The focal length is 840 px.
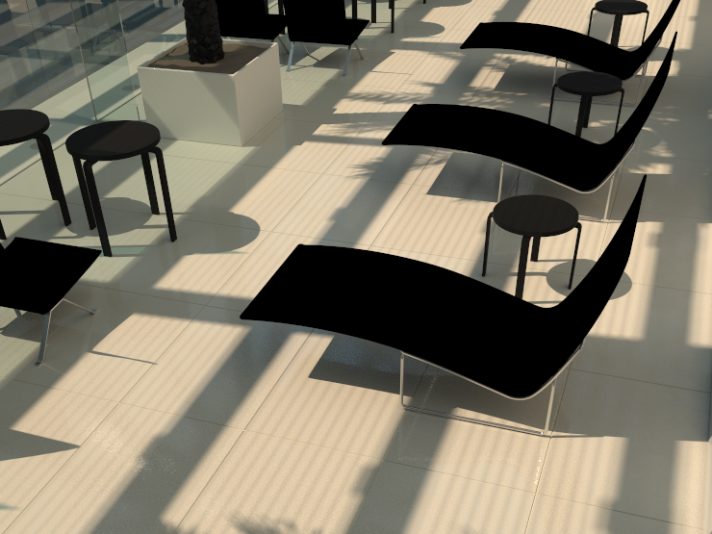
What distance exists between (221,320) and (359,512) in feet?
6.63

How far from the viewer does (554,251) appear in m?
6.37

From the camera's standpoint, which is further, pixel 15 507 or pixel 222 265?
pixel 222 265

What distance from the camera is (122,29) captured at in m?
8.38

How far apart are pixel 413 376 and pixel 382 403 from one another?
0.32 metres

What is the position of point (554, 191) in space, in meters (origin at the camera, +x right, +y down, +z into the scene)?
(1.63, -0.59, 7.25)

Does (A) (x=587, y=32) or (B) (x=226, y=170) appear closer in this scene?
(B) (x=226, y=170)

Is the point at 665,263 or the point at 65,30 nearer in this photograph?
the point at 665,263

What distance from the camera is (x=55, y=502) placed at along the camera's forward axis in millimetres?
4160

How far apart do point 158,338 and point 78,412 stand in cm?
84

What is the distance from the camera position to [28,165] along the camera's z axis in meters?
7.99

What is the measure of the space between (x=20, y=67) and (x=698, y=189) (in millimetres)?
5872

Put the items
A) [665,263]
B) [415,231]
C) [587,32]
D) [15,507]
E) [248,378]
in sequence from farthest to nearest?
[587,32] > [415,231] > [665,263] > [248,378] > [15,507]

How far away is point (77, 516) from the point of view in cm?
407

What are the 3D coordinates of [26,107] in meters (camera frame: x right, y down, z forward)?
(-2.96, -1.40, 7.92)

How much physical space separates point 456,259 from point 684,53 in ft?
18.0

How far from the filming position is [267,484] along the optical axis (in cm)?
425

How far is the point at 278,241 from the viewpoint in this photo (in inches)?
260

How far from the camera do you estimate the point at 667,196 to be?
7.12 m

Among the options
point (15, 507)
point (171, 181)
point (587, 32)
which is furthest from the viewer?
point (587, 32)

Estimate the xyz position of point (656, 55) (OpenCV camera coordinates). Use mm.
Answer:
(3376, -2308, 10271)

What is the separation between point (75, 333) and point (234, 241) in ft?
5.05

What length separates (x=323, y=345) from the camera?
17.6 feet
